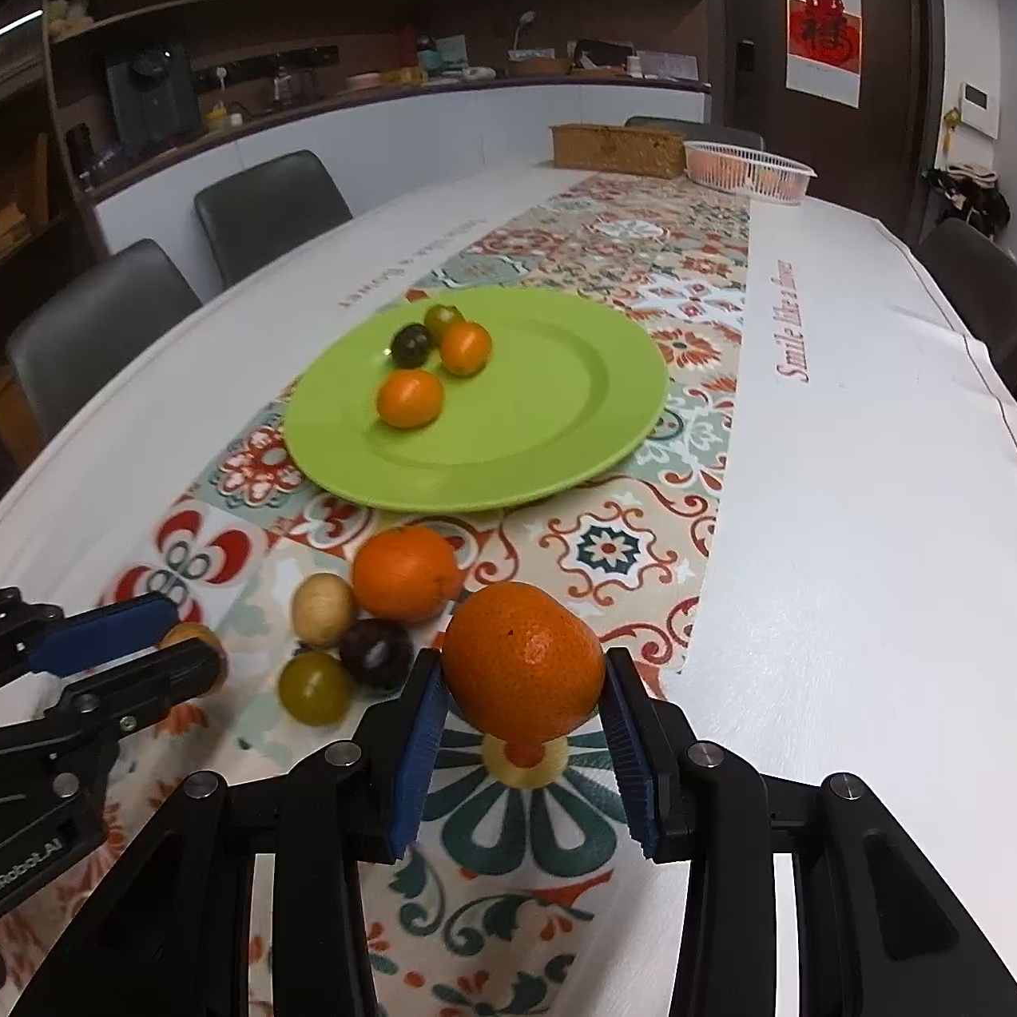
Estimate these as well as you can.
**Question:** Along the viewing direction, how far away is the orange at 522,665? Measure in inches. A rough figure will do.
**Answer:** 4

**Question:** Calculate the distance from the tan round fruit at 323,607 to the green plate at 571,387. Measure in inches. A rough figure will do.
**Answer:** 7

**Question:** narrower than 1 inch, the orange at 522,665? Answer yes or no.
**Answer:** No

